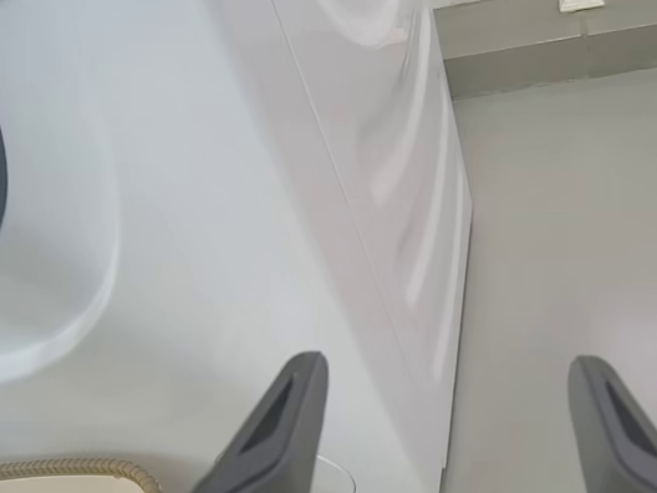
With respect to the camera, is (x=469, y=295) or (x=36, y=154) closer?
(x=36, y=154)

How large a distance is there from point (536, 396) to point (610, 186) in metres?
0.324

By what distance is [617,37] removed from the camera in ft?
2.907

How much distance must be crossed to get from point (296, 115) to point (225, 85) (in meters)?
0.044

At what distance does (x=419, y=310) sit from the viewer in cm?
46.7

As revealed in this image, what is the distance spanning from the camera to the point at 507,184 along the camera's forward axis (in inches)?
31.14

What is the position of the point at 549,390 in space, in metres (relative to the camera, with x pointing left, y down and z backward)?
(-0.199, 0.130, -0.528)

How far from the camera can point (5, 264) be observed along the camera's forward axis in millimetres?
395

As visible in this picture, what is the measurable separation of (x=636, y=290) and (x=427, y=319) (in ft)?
0.830

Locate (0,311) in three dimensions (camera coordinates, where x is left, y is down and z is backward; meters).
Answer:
(0.205, 0.042, -0.424)

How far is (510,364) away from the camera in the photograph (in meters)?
0.568

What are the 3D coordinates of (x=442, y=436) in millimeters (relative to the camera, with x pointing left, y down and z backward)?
(-93, 155, -488)

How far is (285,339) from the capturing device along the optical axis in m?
0.354

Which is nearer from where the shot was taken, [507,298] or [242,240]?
[242,240]

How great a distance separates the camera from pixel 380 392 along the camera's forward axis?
37.1 centimetres

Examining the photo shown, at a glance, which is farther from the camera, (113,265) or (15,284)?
(15,284)

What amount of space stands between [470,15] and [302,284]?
2.974ft

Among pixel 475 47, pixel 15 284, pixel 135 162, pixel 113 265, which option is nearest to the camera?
pixel 135 162

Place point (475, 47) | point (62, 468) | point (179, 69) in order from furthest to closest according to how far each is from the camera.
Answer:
point (475, 47) > point (62, 468) > point (179, 69)

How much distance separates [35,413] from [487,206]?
0.535m

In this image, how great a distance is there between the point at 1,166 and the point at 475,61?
776 millimetres

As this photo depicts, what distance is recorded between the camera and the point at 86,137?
307 mm

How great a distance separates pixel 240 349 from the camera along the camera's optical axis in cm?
37.0
